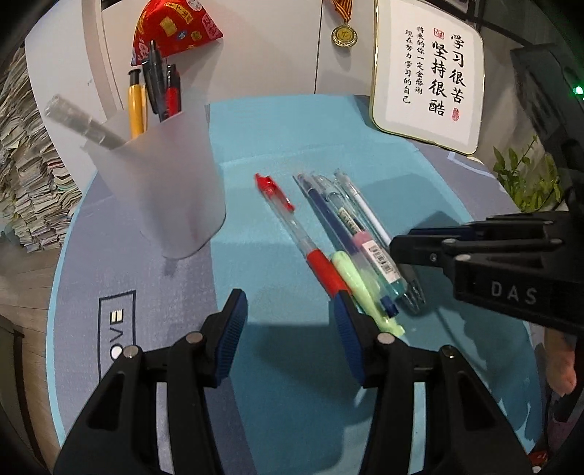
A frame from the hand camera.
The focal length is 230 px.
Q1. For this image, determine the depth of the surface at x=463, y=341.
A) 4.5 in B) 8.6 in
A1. A

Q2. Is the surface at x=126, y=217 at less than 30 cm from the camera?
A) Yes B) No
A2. A

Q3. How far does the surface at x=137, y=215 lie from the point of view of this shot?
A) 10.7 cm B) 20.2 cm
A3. A

